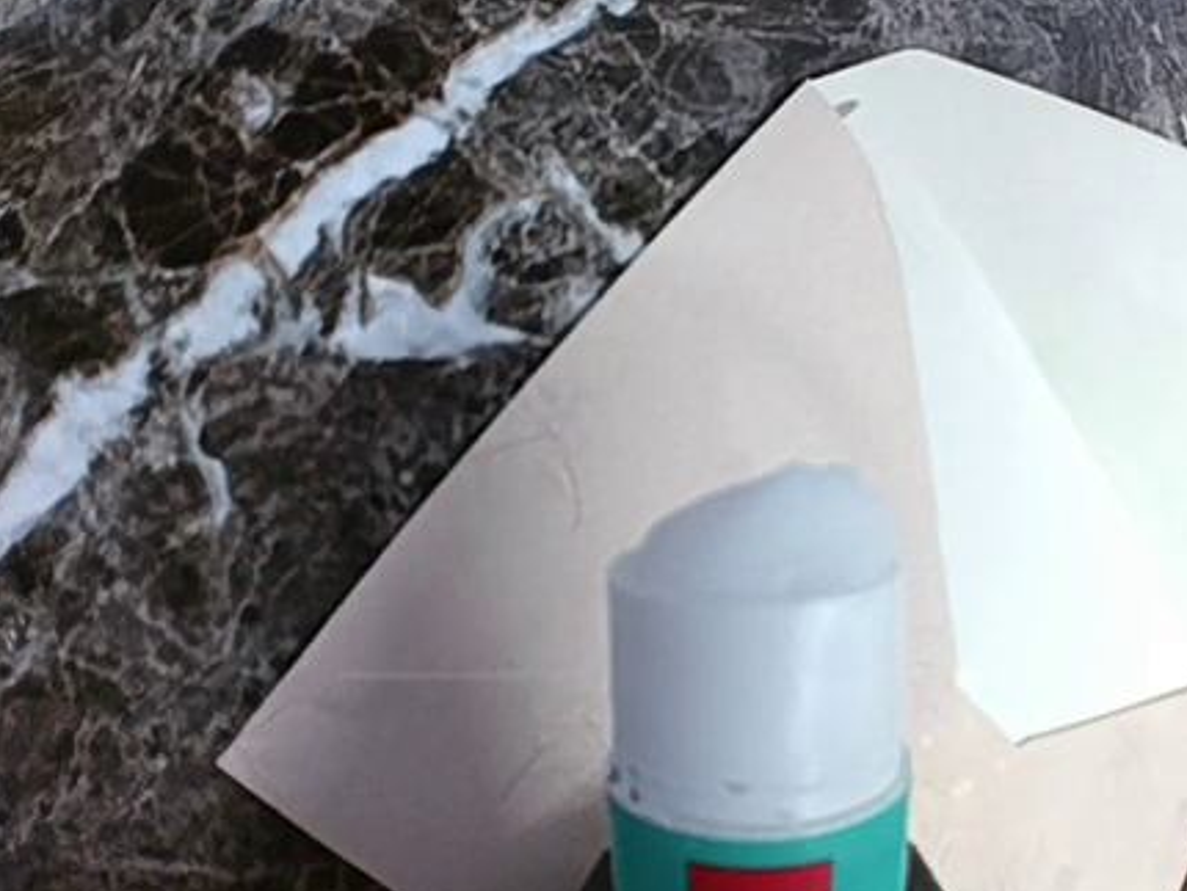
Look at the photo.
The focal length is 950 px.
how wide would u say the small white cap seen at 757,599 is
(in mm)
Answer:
20 mm
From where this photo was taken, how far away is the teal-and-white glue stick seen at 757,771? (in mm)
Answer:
57 mm
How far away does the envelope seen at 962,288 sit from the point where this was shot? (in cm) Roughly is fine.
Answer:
14 cm
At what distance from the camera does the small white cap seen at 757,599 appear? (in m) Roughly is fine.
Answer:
0.06 m
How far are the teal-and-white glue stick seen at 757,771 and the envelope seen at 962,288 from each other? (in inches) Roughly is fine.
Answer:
4 in
